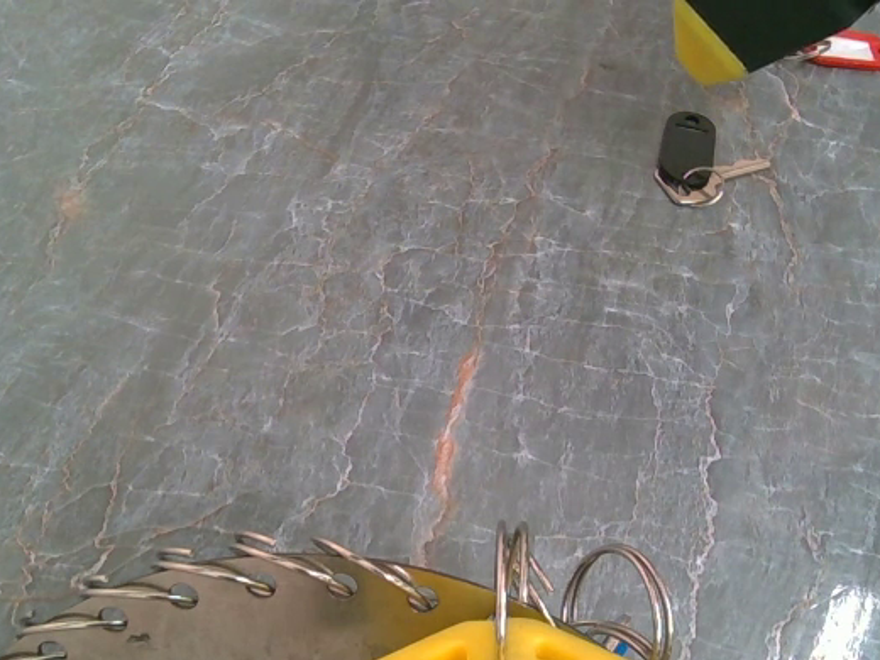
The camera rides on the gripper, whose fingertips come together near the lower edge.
State the lateral offset of the tiny key located at (711, 193) with respect to the gripper tips.
=> 8.7 cm to the right
Determine whether the gripper is lined up with the black tag located at (689, 139) to a tolerance of 5 cm.
=> no
how far do I still have to push forward to be even with the black tag located at (689, 139)
=> 23.4 cm
left or right for the red-tagged key located at (850, 49)
=> right
What's the z-distance of the tiny key located at (711, 193) from the camera?
=> 27.6 cm
